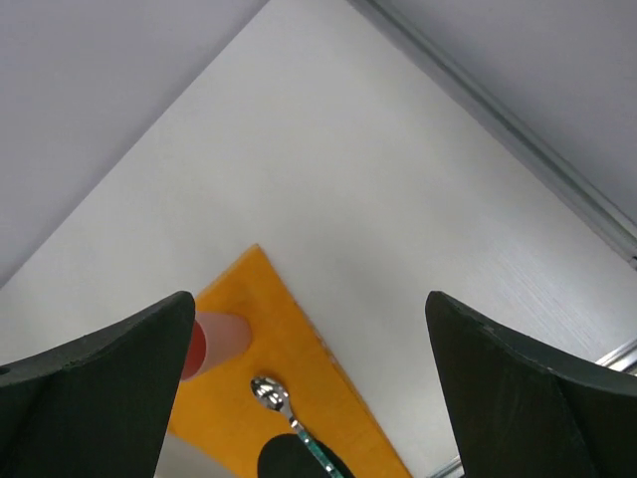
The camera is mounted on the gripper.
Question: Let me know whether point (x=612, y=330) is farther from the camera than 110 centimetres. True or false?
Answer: False.

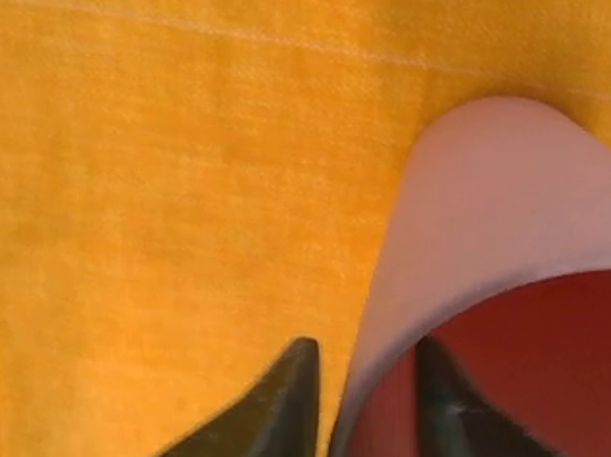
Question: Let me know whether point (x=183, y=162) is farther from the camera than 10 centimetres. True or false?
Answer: True.

